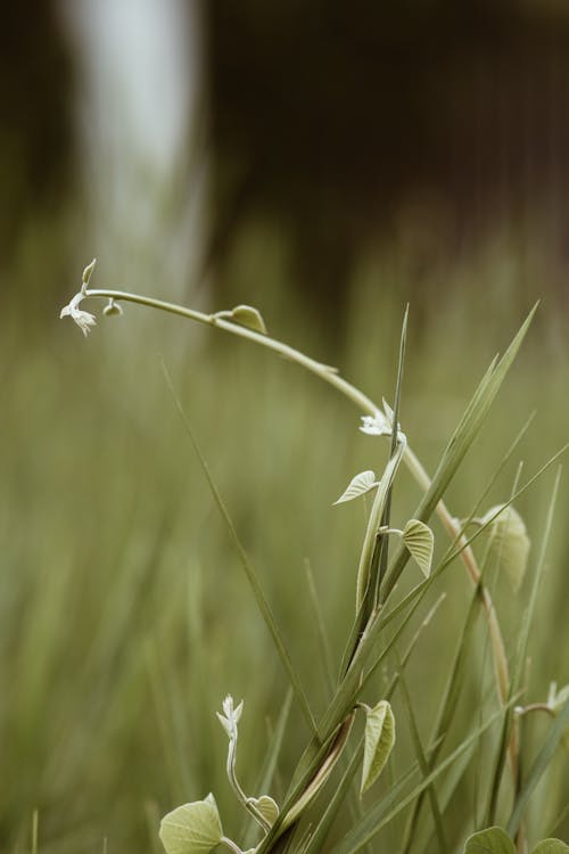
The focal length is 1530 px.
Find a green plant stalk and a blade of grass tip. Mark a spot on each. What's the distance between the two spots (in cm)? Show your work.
Green plant stalk: at (363, 408), depth ≈ 42.4 cm
Blade of grass tip: at (247, 567), depth ≈ 39.7 cm
Gap in the image plane ≈ 5.2 cm
Depth gap = 42.4 - 39.7 = 2.7 cm
Straight-line distance = √(gap in the image plane² + depth gap²) = √(5.2² + 2.7²) = 5.9 cm
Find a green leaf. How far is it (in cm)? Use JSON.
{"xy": [377, 742], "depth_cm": 36.4}
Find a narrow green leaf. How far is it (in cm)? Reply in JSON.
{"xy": [460, 443], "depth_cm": 38.9}
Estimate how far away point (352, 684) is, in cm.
37.0
